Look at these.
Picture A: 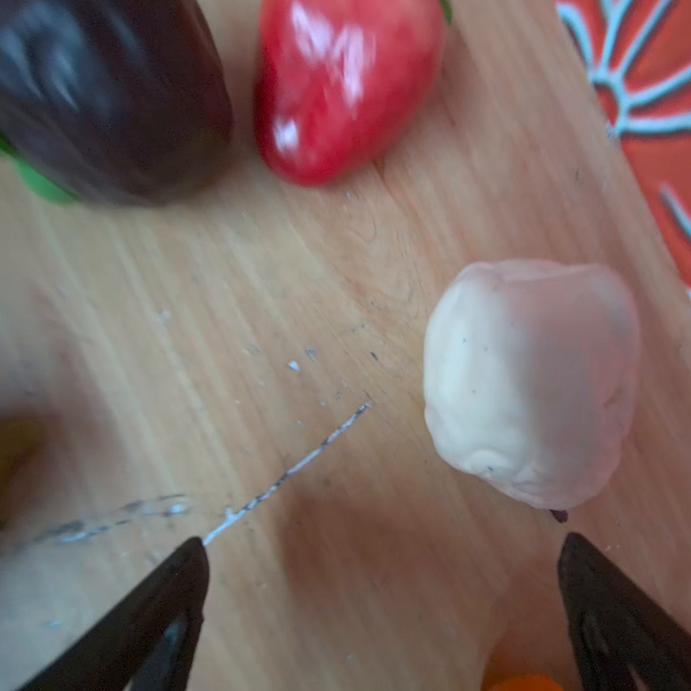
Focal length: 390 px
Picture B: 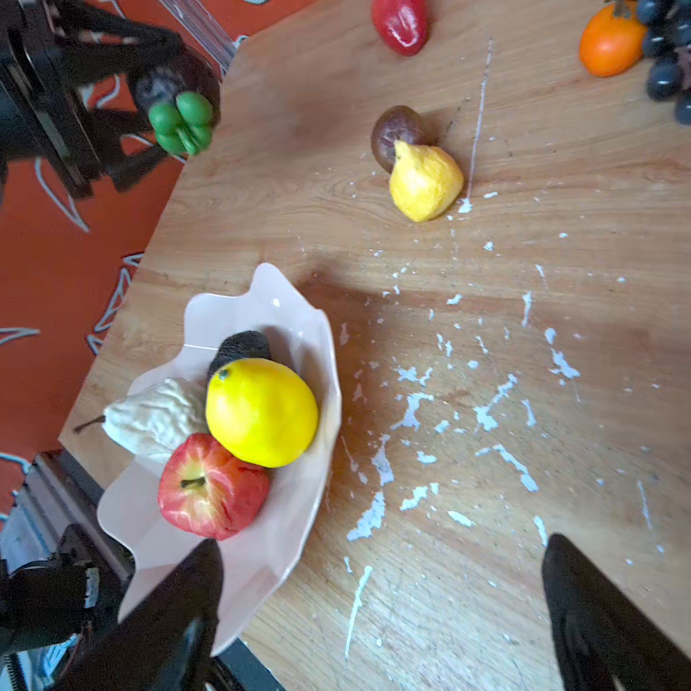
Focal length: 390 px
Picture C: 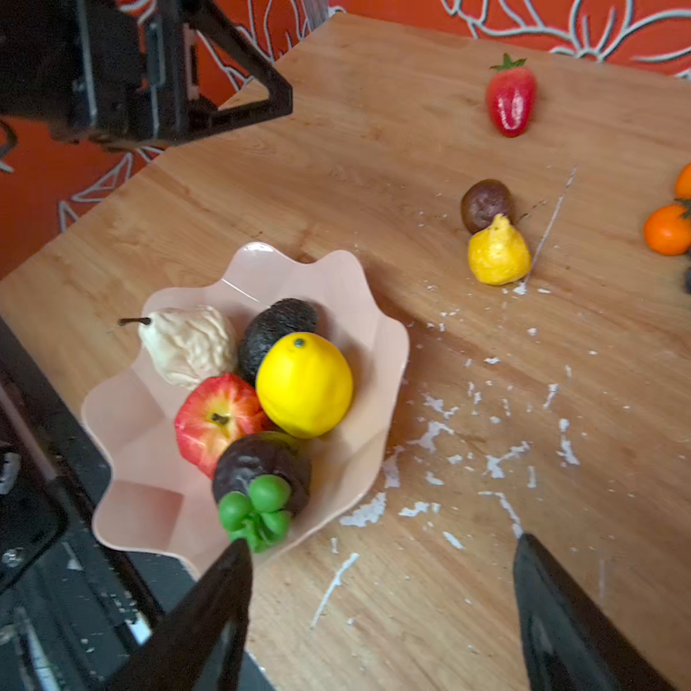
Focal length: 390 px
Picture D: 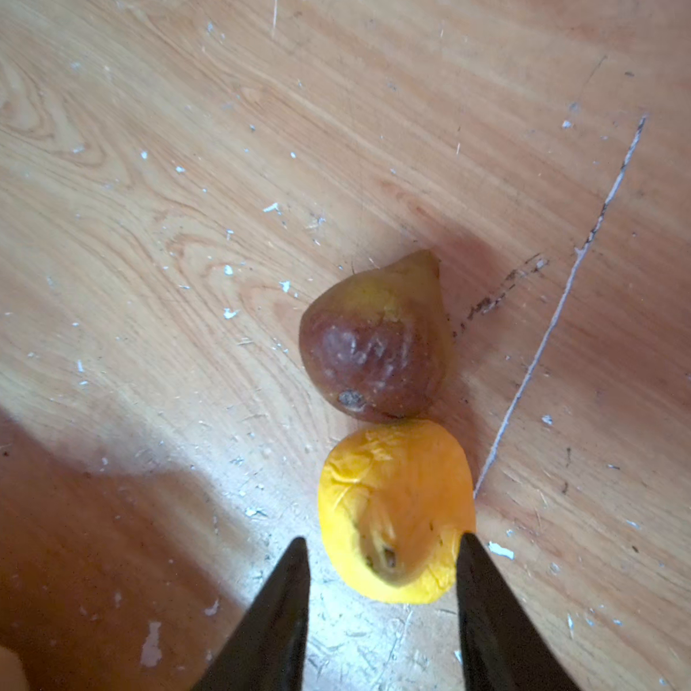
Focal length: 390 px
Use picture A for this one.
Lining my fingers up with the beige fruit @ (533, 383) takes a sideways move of 38 mm to the right.
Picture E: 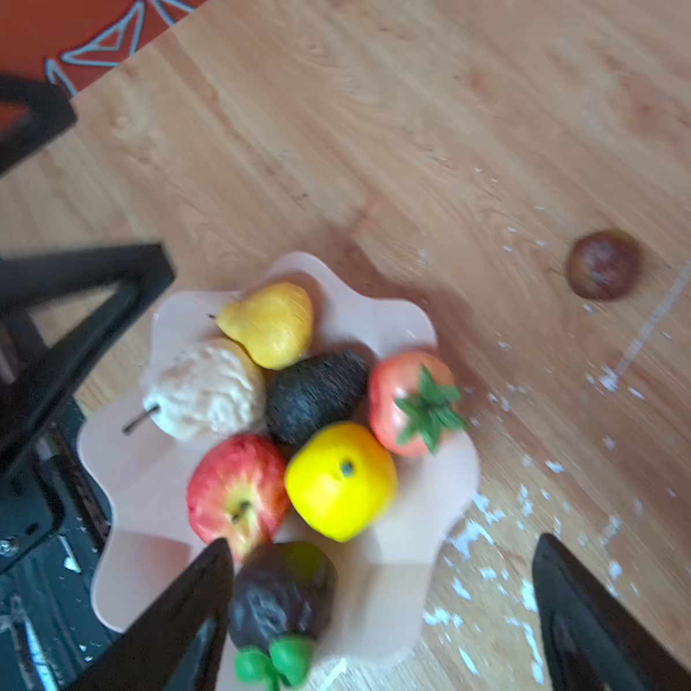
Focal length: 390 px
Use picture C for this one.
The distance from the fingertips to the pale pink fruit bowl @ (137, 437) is 293 mm.
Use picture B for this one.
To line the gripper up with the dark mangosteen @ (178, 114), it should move 138 mm to the left and 94 mm up.
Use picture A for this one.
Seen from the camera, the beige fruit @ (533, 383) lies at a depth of 95 mm.
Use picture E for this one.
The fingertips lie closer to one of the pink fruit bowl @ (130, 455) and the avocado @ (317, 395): the avocado.
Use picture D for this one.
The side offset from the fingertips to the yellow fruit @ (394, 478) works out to 5 mm to the right.
